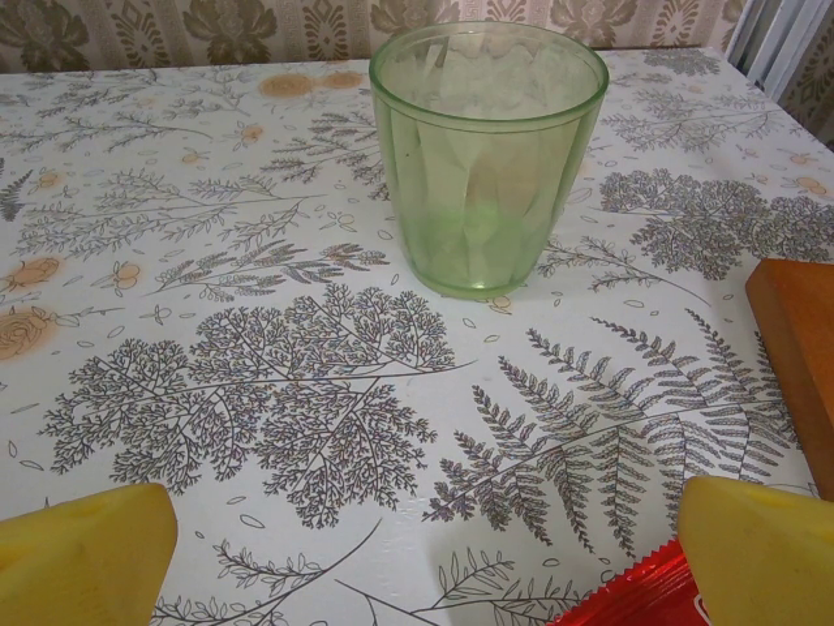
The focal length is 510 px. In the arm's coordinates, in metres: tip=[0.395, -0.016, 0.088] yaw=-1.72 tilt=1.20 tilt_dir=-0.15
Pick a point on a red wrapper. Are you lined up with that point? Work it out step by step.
Red wrapper: at (639, 594)
Where the gripper would land if lowered vertically: (428, 609)
Gap right in the image ≈ 0.055 m
Gap up in the image ≈ -0.002 m
Image right, in the arm's axes = (cos(yaw), sin(yaw)) = (cos(-1.72), sin(-1.72)) = (-0.149, -0.989)
Image up, in the arm's axes = (-sin(yaw), cos(yaw)) = (0.989, -0.149)
Move = gap right × image right + gap up × image up = 0.055 × (-0.149, -0.989) + (-0.002) × (0.989, -0.149) = (-0.010, -0.054) m
Target = tip + move = (0.395, -0.016) + (-0.010, -0.054) = (0.385, -0.070) m
Length of the move = √((-0.010)² + (-0.054)²) = 0.055 m
Lined up (within 0.02 m)? 0.055 ≥ 0.02, so no
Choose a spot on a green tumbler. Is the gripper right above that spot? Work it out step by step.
Green tumbler: at (489, 149)
Where the gripper would land if lowered vertically: (428, 609)
Gap right in the image ≈ 0.022 m
Gap up in the image ≈ 0.107 m
Image right, in the arm's axes = (cos(yaw), sin(yaw)) = (cos(-1.72), sin(-1.72)) = (-0.149, -0.989)
Image up, in the arm's axes = (-sin(yaw), cos(yaw)) = (0.989, -0.149)
Move = gap right × image right + gap up × image up = 0.022 × (-0.149, -0.989) + 0.107 × (0.989, -0.149) = (0.103, -0.038) m
Target = tip + move = (0.395, -0.016) + (0.103, -0.038) = (0.498, -0.054) m
Length of the move = √(0.103² + (-0.038)²) = 0.110 m
Lined up (within 0.02 m)? 0.110 ≥ 0.02, so no
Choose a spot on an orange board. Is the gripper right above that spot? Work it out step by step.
Orange board: at (798, 342)
Where the gripper would land if lowered vertically: (428, 609)
Gap right in the image ≈ 0.142 m
Gap up in the image ≈ 0.082 m
Image right, in the arm's axes = (cos(yaw), sin(yaw)) = (cos(-1.72), sin(-1.72)) = (-0.149, -0.989)
Image up, in the arm's axes = (-sin(yaw), cos(yaw)) = (0.989, -0.149)
Move = gap right × image right + gap up × image up = 0.142 × (-0.149, -0.989) + 0.082 × (0.989, -0.149) = (0.060, -0.153) m
Target = tip + move = (0.395, -0.016) + (0.060, -0.153) = (0.455, -0.169) m
Length of the move = √(0.060² + (-0.153)²) = 0.164 m
Lined up (within 0.02 m)? 0.164 ≥ 0.02, so no
